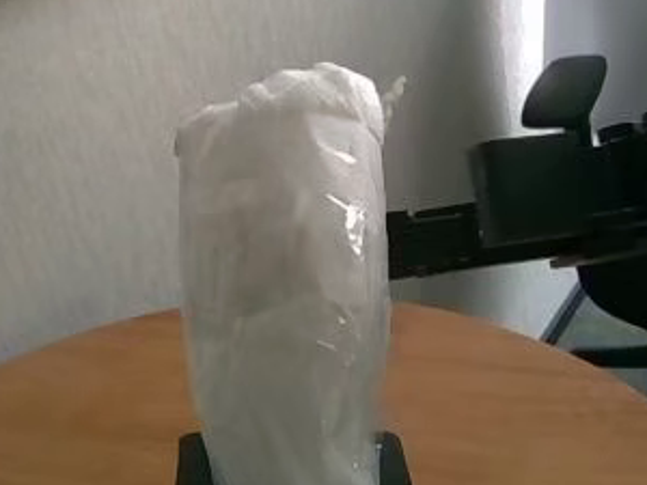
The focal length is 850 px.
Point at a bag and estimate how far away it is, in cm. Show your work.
Pixel: (285, 322)
Endpoints: (186, 335), (387, 344)
Size in pixels = √((387 − 186)² + (344 − 335)²) = 201 px
True size ≈ 3.7 cm
Depth = focal length × true size ÷ size in pixels = 850 × 3.7 ÷ 201 = 15.6 cm
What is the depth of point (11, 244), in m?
0.646
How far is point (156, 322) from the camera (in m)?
0.609
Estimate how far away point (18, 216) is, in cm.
64.7
